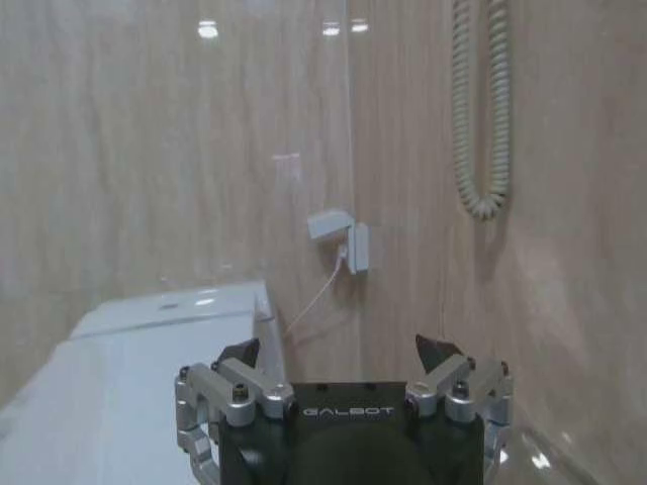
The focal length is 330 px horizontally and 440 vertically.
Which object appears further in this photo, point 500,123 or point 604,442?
point 500,123

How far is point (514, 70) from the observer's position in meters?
0.288

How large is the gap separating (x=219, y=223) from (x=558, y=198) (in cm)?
80.5

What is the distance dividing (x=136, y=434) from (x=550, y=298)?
22.10 inches

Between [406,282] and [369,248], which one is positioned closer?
[406,282]

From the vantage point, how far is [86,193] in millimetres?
845

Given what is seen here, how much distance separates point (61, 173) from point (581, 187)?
3.490ft

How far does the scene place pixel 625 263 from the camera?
0.663ft

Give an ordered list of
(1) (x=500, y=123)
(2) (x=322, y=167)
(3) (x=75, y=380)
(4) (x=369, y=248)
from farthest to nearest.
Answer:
(2) (x=322, y=167) → (4) (x=369, y=248) → (3) (x=75, y=380) → (1) (x=500, y=123)

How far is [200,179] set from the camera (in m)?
0.892

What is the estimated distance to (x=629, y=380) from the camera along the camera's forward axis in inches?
7.90

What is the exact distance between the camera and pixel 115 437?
0.498m

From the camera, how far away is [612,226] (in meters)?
0.210

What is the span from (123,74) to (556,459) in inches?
41.44

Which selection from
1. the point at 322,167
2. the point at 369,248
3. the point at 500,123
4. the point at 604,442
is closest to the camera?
the point at 604,442

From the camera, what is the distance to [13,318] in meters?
0.813

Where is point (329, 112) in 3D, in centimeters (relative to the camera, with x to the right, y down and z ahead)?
(0.9, -28.6, 92.4)

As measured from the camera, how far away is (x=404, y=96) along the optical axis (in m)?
0.548

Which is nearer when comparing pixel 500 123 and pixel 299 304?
pixel 500 123

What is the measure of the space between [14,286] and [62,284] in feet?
0.344

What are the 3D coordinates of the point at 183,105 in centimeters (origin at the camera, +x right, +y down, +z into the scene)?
(-38.8, -28.9, 88.4)

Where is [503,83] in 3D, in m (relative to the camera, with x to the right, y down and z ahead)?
(0.152, -0.105, 0.276)

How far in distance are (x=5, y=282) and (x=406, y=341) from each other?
977 mm
